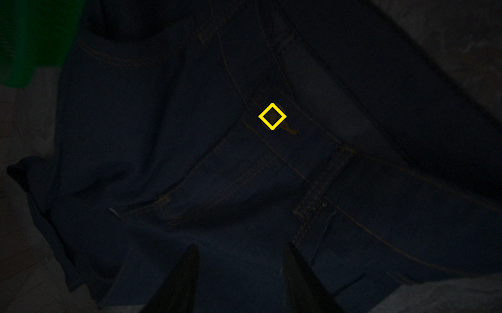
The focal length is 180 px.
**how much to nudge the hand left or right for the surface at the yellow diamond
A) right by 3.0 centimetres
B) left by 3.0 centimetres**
A

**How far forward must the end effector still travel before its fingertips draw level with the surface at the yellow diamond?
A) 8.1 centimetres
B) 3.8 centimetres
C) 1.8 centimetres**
A

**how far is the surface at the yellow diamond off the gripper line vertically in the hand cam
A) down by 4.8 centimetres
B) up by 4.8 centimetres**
B

